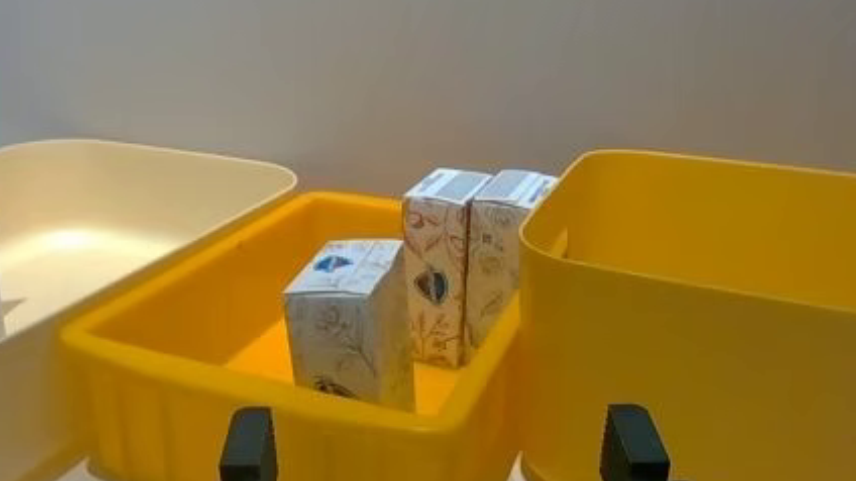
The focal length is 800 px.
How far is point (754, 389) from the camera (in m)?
0.286
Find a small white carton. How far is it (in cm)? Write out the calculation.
Pixel: (499, 207)
Edges: (466, 328), (520, 171)
Apparent span = √((520 − 466)² + (328 − 171)²) = 166 px
Actual span ≈ 9.3 cm
Depth = focal length × actual span / apparent span = 800 × 9.3 / 166 = 44.8 cm
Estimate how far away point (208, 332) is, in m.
0.430
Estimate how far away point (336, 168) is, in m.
0.555
